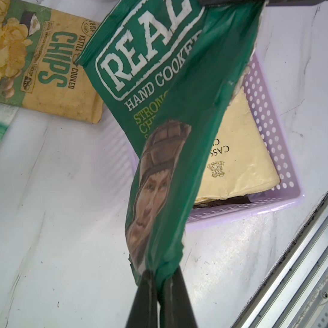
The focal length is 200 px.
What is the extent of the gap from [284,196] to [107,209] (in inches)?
11.70

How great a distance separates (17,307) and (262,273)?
0.419 meters

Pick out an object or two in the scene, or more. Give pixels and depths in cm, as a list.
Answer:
- tan sour-cream CHIPS bag (25, 63): 35.3 cm

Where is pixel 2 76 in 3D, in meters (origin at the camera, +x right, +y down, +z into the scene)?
(-0.296, -0.149, 0.342)

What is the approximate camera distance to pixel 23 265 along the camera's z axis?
0.319 meters

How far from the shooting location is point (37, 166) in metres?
0.351

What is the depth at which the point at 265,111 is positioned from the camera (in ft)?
1.166

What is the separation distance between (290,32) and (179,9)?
1.629 ft

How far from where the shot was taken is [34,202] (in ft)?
1.112

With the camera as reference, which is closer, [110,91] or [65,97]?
[110,91]

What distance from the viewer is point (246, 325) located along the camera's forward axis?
36.0 cm

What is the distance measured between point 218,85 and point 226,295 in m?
0.375

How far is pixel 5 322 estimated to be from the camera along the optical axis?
301mm

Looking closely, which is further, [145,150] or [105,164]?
[105,164]

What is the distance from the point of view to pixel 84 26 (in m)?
0.384

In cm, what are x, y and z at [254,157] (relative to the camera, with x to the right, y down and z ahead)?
(14.8, -1.1, 35.3)

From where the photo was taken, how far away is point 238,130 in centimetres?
35.8

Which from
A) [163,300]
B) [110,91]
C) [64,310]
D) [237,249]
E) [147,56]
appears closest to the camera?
[163,300]
